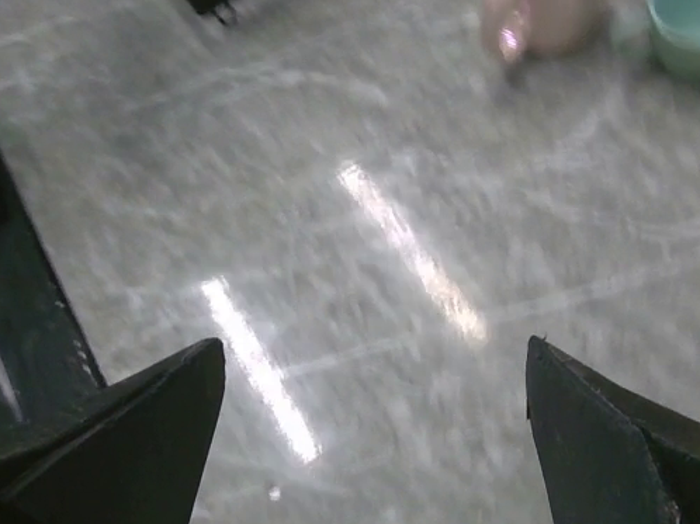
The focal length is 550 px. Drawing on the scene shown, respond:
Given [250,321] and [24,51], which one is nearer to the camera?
[250,321]

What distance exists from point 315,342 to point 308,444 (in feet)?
0.237

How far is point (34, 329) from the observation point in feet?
1.529

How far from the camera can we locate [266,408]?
0.397 m

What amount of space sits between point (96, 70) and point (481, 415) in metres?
0.484

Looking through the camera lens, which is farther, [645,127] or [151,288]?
[151,288]

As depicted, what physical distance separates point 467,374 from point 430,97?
228 millimetres

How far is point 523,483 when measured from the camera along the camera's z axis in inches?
13.25

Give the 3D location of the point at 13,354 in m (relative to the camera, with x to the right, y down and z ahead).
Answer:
(-0.271, 0.075, 0.461)

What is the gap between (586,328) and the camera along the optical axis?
360 mm

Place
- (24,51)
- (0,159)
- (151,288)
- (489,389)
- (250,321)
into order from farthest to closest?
(24,51)
(0,159)
(151,288)
(250,321)
(489,389)

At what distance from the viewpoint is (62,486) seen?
7.9 cm

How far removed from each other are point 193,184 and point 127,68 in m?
0.160

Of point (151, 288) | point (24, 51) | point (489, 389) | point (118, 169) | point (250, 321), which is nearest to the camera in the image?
point (489, 389)

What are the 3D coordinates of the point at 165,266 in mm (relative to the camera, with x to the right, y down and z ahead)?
(-149, 4, 460)

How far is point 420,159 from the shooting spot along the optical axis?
1.433 feet

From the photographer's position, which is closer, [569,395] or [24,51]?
[569,395]

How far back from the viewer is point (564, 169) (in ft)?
1.325

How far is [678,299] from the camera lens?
1.153 ft

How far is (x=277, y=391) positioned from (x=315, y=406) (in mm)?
31

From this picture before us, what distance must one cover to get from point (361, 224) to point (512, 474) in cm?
20.9

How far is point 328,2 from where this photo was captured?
0.519 m

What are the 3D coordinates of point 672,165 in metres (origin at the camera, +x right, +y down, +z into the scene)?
(0.234, -0.070, 0.385)
